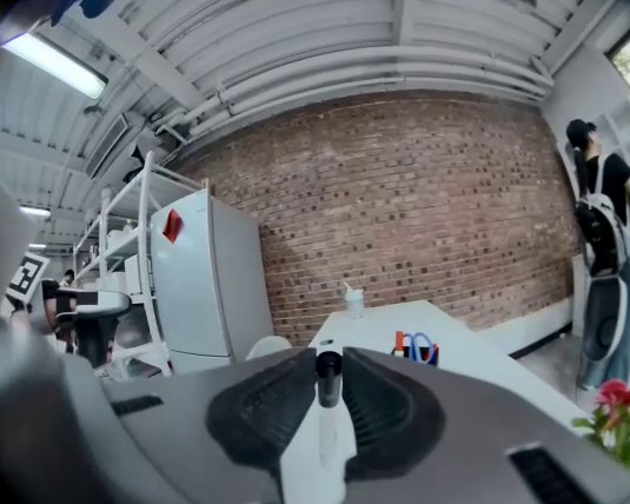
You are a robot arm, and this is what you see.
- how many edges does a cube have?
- twelve edges
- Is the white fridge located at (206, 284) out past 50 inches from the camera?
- No
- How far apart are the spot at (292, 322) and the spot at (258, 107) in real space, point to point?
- 71.5 inches
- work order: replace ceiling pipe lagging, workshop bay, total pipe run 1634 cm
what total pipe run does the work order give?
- the work order gives a total pipe run of 1634 cm.
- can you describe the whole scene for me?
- it's a wide fisheye view of a room with a brick wall and a white ceiling with pipes running across it. there's a tall fridge and a shelving unit on the left, and a white table in the middle with a few things on it. a person in dark clothes is off to the right, and part of a gripper fills the bottom of the view.
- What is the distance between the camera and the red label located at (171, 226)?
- 33.0 inches
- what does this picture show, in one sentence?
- a gripper's view of a white table in a room with a brick wall, a fridge, some shelves and a person standing off to the side.
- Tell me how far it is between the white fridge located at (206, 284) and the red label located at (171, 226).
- 15.7 inches
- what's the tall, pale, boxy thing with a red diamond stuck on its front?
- a fridge
